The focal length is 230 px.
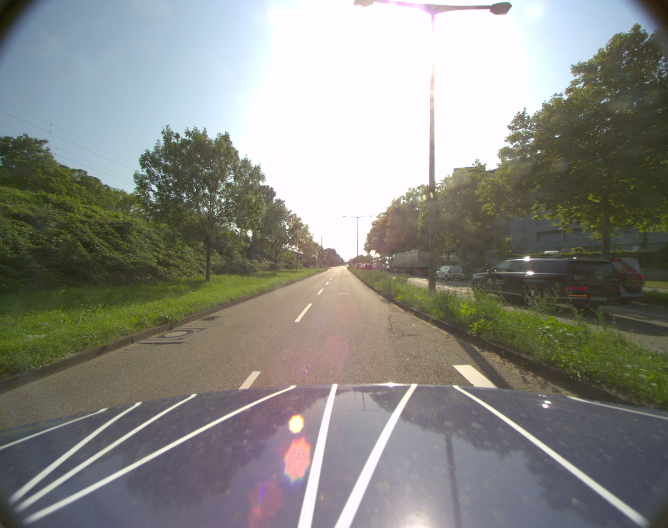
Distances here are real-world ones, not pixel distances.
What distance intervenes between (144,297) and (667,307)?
2043 centimetres

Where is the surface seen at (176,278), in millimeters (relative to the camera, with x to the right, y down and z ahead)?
(-10480, 747, 15476)

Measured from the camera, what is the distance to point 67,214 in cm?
1563

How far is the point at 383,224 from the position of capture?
195 feet

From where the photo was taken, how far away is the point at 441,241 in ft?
137

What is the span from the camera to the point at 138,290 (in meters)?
10.6

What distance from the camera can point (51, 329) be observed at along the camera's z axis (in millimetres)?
5289

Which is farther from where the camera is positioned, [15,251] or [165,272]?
[165,272]

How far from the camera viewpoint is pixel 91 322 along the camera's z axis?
18.8 feet

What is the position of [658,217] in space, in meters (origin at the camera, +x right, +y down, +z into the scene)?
(19.36, -2.95, 14.04)

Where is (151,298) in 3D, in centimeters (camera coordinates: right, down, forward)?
(-702, 123, 894)

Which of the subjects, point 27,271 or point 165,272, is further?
point 165,272

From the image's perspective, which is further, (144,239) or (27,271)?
(144,239)

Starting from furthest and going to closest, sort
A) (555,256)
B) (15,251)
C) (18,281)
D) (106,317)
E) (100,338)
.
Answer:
1. (555,256)
2. (15,251)
3. (18,281)
4. (106,317)
5. (100,338)

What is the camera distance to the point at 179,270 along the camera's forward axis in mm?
16700

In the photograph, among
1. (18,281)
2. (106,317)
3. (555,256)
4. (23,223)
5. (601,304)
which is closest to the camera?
(601,304)

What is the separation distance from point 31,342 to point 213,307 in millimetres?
4092

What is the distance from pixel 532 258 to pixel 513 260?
2.10 m

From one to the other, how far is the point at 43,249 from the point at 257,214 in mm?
10300

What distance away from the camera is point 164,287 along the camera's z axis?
40.4 ft

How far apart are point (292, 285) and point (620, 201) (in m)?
21.8

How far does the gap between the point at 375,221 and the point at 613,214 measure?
59.1 metres

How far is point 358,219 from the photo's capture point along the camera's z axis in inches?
1662
